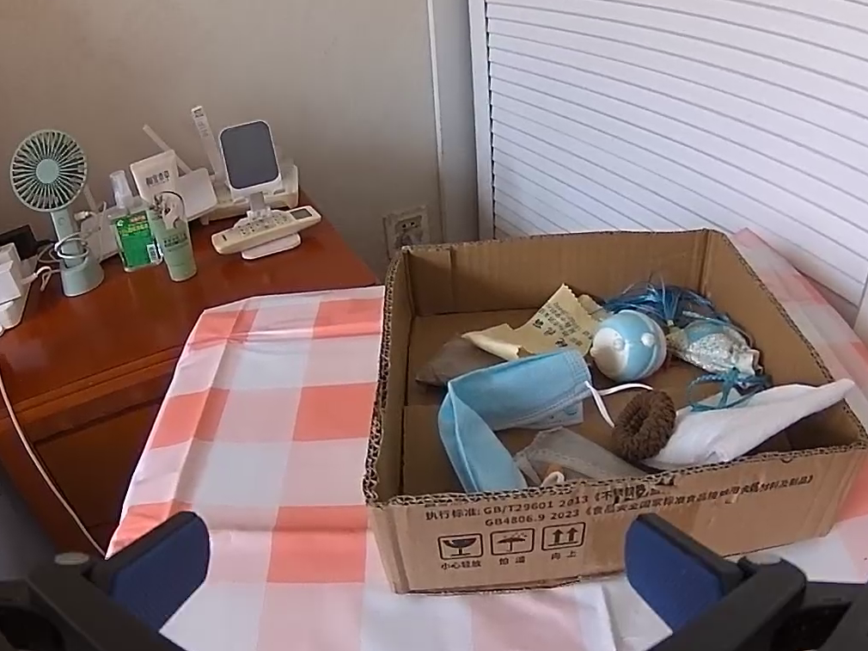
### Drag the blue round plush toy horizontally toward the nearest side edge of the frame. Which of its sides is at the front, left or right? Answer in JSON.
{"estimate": "right"}

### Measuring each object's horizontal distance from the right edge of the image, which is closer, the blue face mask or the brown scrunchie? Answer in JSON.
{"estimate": "the brown scrunchie"}

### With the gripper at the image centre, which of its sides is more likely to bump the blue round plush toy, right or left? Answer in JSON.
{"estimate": "right"}

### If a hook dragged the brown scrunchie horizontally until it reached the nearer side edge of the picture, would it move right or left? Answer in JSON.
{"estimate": "right"}

